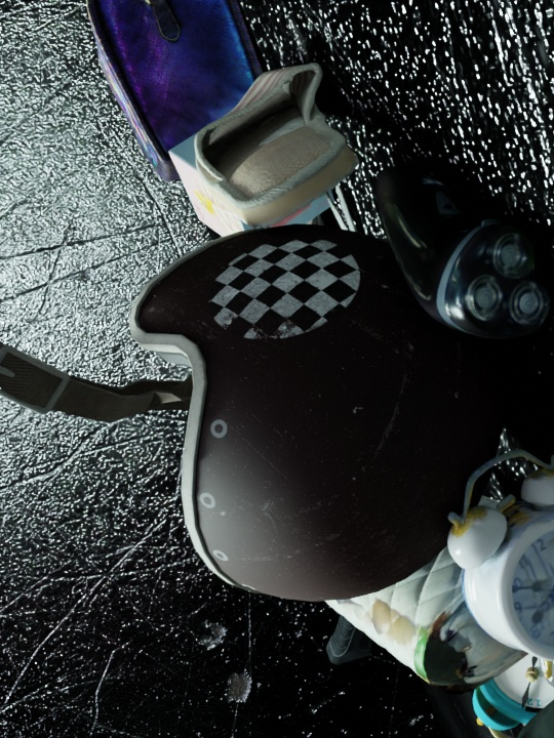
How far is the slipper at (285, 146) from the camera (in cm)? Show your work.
Opposite edges: (205, 188), (323, 115)
True size across the view ≈ 9.7 cm
Size in pixels = √((323 − 205)² + (188 − 115)²) = 139 px
Focal length ≈ 940 px
Distance = focal length × true size ÷ size in pixels = 940 × 9.7 ÷ 139 = 65.6 cm
